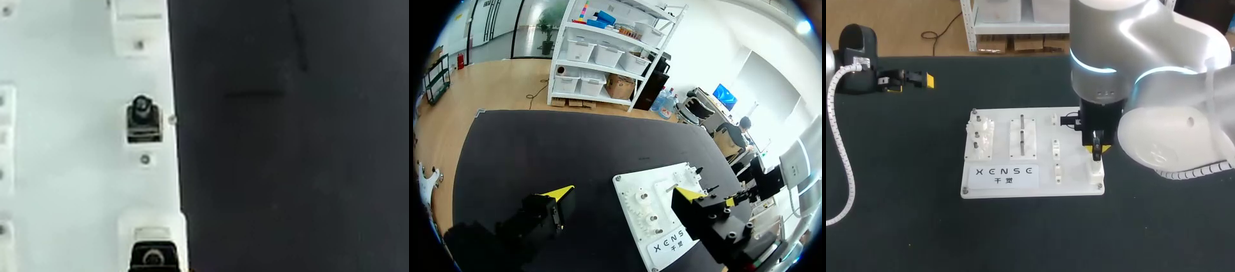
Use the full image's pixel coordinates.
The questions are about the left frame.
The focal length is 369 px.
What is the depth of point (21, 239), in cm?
17.7
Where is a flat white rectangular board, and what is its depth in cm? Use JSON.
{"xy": [70, 37], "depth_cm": 19.3}
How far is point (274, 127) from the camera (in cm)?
20.8
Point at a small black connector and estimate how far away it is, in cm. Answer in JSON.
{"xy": [142, 118], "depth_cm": 16.8}
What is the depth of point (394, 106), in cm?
22.1
